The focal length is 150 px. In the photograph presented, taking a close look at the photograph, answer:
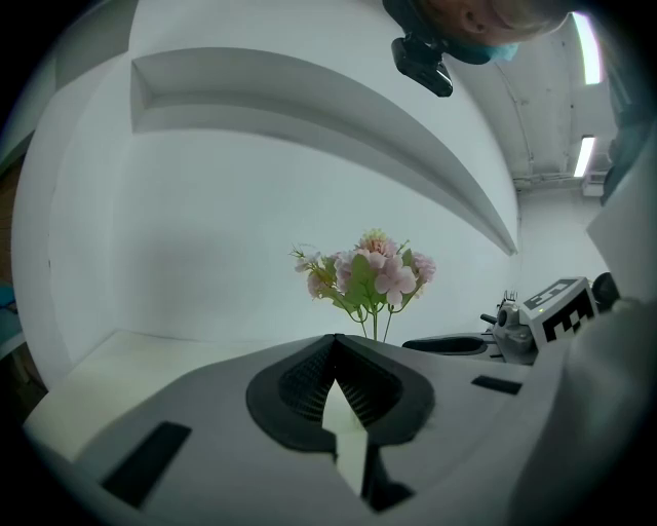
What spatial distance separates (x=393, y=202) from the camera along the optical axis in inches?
20.54

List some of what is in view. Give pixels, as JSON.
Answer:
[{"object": "flowers", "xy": [369, 275]}]

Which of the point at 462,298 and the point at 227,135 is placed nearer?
the point at 227,135

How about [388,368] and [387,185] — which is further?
[387,185]

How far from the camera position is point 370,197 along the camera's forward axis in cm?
47.5

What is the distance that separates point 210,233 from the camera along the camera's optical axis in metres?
0.301

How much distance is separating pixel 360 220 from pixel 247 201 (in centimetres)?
32.2

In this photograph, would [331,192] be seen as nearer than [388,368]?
No

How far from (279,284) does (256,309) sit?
0.293 feet

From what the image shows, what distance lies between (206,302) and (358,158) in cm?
59.5

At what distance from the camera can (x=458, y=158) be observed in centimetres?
47.3

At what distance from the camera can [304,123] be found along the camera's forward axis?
13.91 inches

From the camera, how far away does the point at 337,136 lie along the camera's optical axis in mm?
400

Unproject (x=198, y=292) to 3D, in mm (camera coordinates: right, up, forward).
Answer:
(-313, -72, 300)

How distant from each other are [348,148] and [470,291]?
141.3cm

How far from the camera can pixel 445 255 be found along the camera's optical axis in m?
0.725

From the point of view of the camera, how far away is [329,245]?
1.407ft

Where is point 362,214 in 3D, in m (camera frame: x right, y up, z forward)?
(0.102, 0.150, 0.468)
